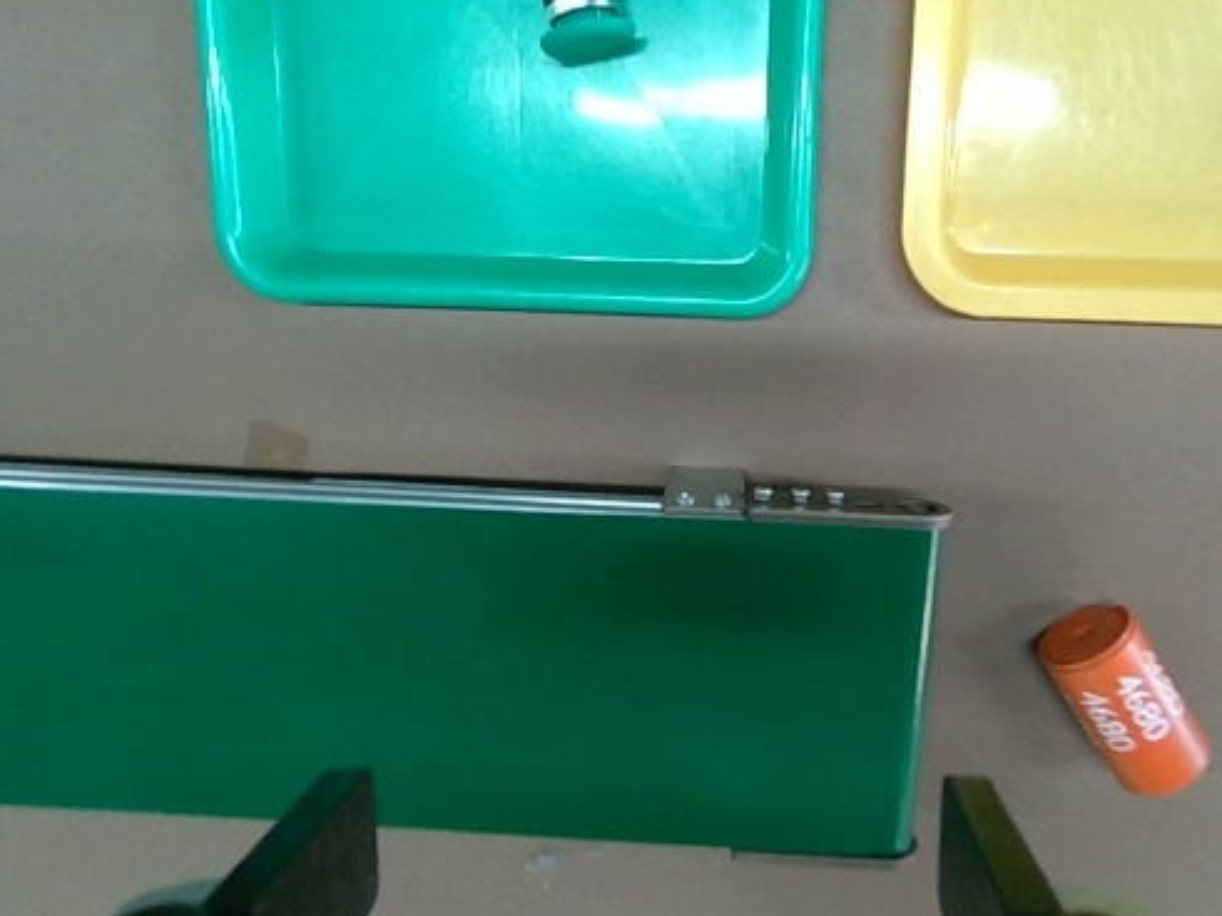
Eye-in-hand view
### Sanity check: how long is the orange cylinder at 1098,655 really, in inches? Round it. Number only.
4

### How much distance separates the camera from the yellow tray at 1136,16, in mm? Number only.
393

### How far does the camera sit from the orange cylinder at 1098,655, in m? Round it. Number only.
0.42

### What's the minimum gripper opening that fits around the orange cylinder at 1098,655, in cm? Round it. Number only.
4

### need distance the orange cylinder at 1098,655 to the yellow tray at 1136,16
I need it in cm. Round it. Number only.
27

